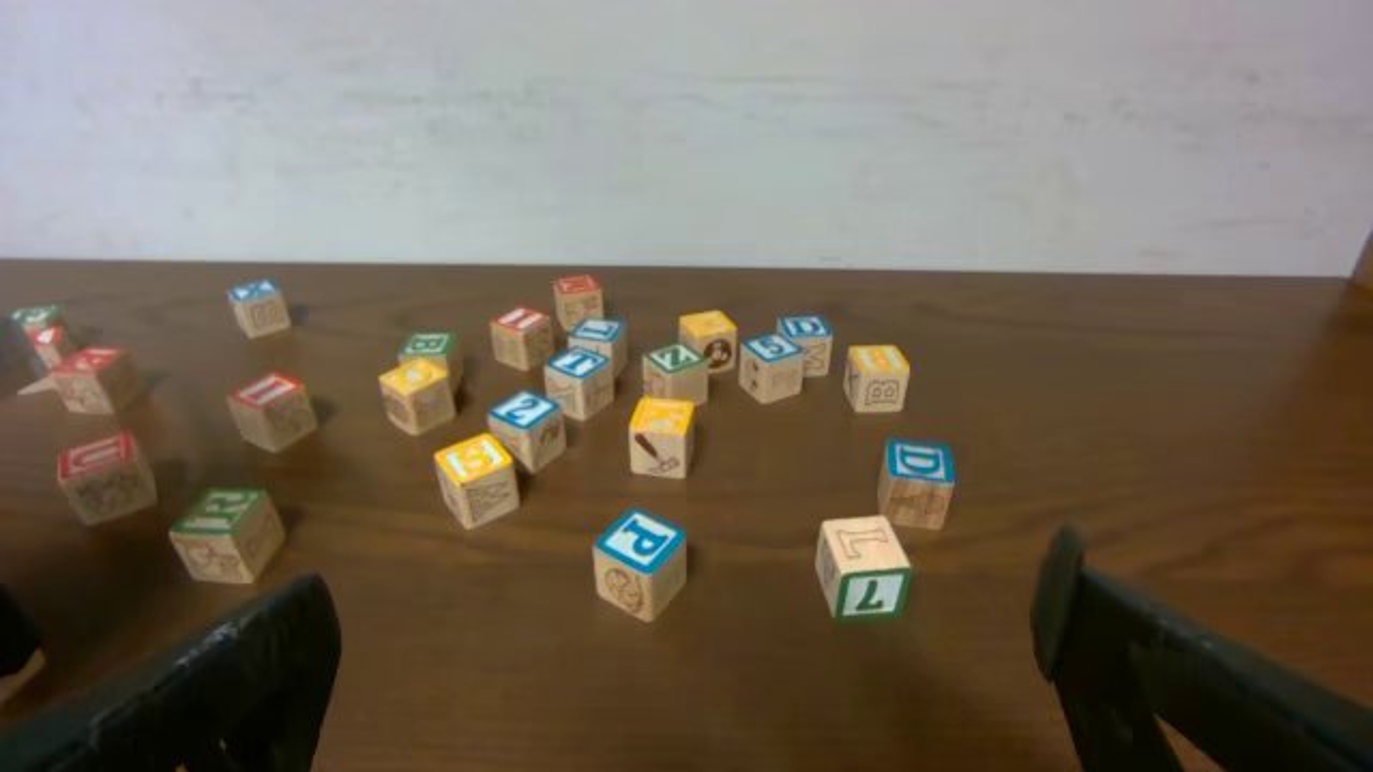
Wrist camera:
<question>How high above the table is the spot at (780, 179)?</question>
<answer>Around 7.7 cm</answer>
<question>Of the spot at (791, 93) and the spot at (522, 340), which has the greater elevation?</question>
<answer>The spot at (791, 93)</answer>
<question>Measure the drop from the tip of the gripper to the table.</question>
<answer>Around 16.2 cm</answer>
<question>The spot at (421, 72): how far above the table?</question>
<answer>Around 15.9 cm</answer>
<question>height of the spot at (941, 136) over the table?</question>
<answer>Around 11.3 cm</answer>
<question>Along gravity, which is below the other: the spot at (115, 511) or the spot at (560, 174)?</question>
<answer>The spot at (115, 511)</answer>
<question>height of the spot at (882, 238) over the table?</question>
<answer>Around 2.7 cm</answer>
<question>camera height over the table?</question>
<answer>Around 24.2 cm</answer>
